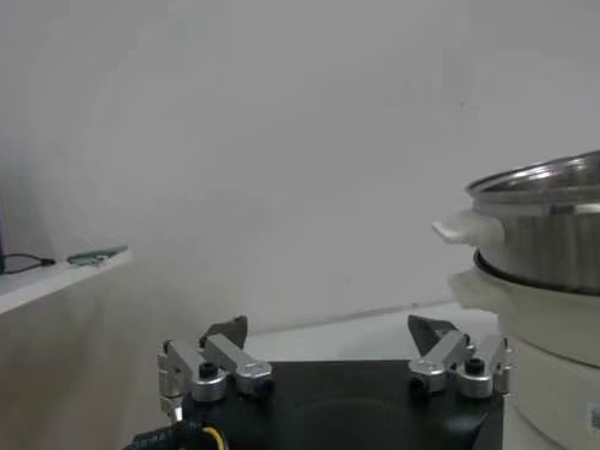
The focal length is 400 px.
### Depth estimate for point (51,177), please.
30.0 inches

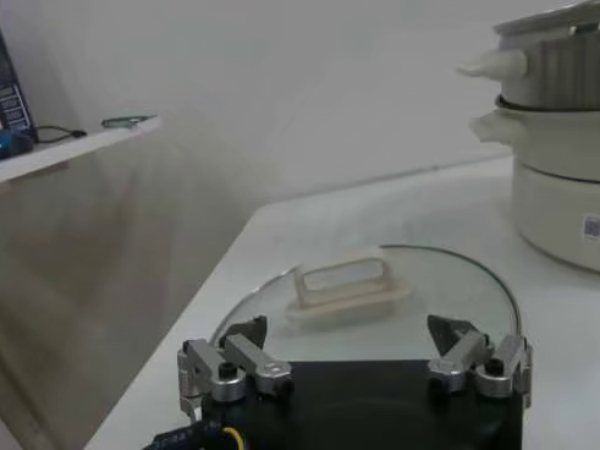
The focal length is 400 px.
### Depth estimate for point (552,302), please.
12.6 inches

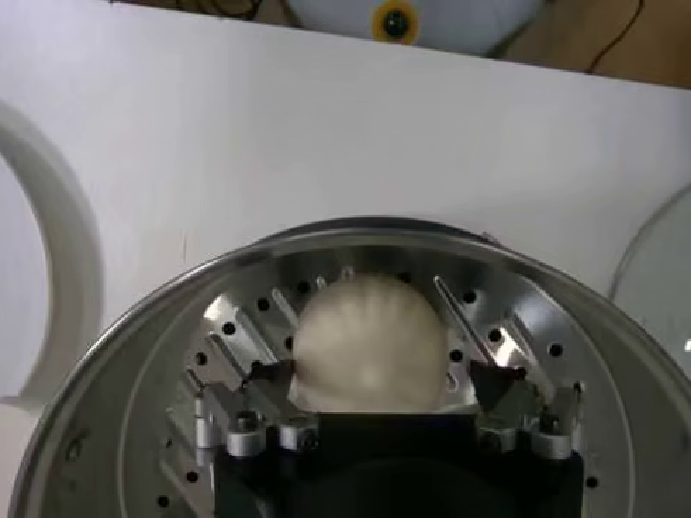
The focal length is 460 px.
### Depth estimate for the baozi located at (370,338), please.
7.8 inches

